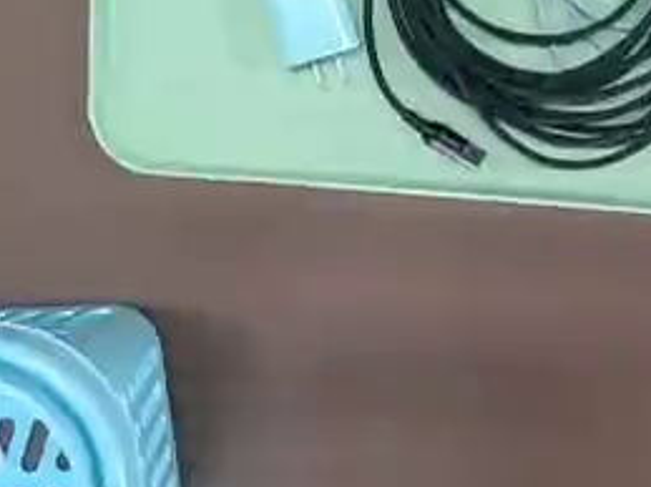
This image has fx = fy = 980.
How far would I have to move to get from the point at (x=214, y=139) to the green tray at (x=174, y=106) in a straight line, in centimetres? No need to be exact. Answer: 3 centimetres
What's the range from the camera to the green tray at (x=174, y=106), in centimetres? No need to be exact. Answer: 54 centimetres
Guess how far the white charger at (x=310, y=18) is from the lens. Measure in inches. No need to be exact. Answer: 20 inches
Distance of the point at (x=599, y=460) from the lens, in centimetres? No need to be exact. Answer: 55 centimetres
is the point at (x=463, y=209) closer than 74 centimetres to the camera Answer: Yep
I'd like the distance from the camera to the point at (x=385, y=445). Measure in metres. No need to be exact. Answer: 0.56 metres
